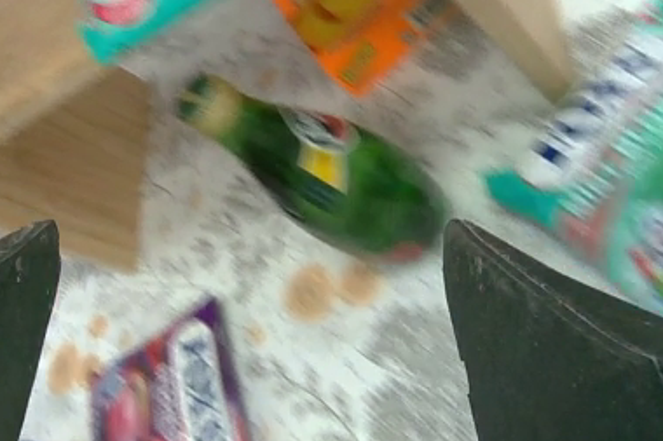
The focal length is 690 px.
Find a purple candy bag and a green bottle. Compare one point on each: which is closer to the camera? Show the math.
Purple candy bag: at (171, 438), depth ~ 45.5 cm
Green bottle: at (337, 178), depth ~ 34.1 cm
Comparison: 34.1 < 45.5
Closer: green bottle
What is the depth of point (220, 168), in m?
0.57
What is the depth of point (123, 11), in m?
0.30
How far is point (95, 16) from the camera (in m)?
0.31
